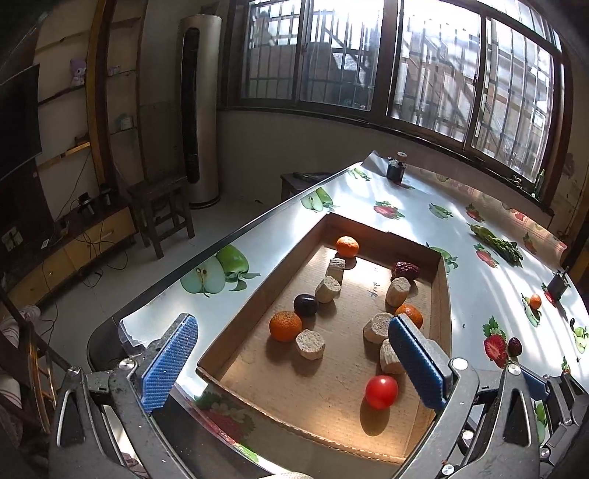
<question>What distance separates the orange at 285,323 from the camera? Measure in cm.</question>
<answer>20.3</answer>
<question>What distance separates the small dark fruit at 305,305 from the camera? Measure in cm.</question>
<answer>23.3</answer>
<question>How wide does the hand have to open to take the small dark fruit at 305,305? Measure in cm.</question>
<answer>2.6</answer>
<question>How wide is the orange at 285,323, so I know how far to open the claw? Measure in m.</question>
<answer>0.031</answer>
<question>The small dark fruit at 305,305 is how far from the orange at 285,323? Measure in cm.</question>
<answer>3.7</answer>
